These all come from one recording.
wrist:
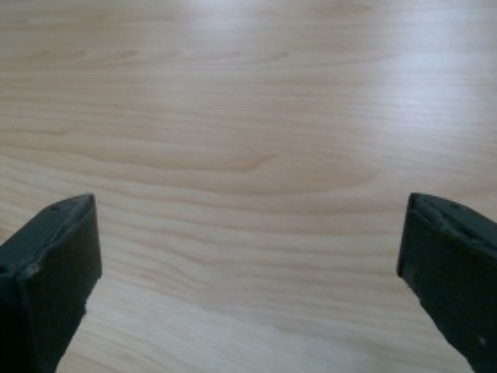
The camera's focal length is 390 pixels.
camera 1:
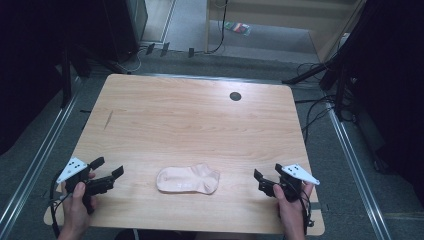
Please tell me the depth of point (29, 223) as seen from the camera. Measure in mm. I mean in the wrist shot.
77 millimeters

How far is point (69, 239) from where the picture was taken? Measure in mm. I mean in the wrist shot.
77 millimeters

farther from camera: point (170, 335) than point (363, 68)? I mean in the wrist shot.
nope

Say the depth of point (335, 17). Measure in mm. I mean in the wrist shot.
284 millimeters

